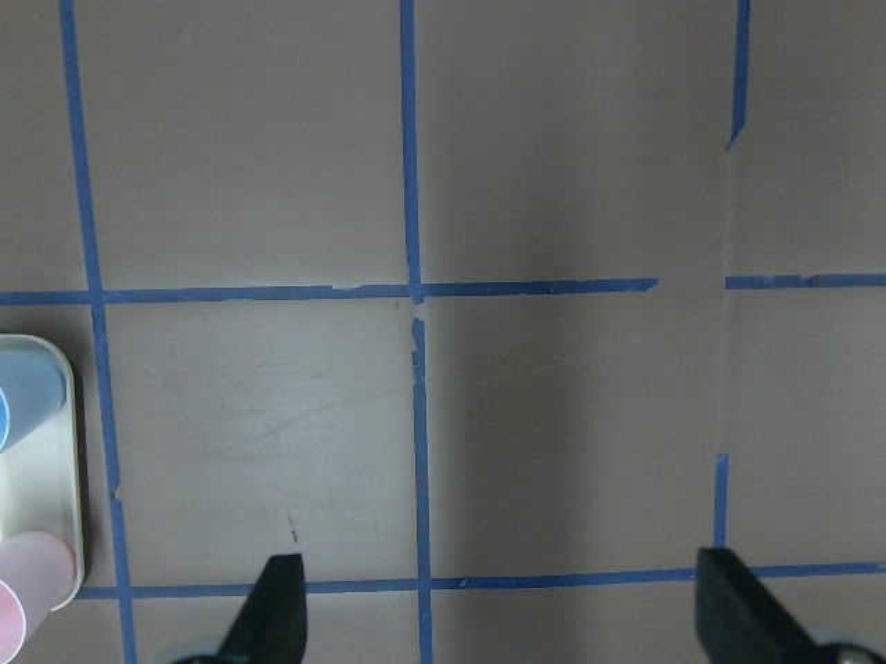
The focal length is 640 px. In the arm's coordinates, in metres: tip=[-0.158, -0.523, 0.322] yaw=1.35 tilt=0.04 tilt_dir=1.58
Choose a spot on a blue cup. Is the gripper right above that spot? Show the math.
Blue cup: at (32, 381)
Spot straight below the gripper: (449, 363)
Error right in the picture ≈ -0.293 m
Error up in the picture ≈ 0.001 m
Picture right, in the arm's axes = (cos(yaw), sin(yaw)) = (cos(1.35), sin(1.35)) = (0.219, 0.976)
Picture up, in the arm's axes = (-sin(yaw), cos(yaw)) = (-0.976, 0.219)
Move = error right × picture right + error up × picture up = -0.293 × (0.219, 0.976) + 0.001 × (-0.976, 0.219) = (-0.065, -0.286) m
Target = tip + move = (-0.158, -0.523) + (-0.065, -0.286) = (-0.223, -0.809) m
Distance to move = √((-0.065)² + (-0.286)²) = 0.293 m
Lined up (within 0.02 m)? 0.293 ≥ 0.02, so no
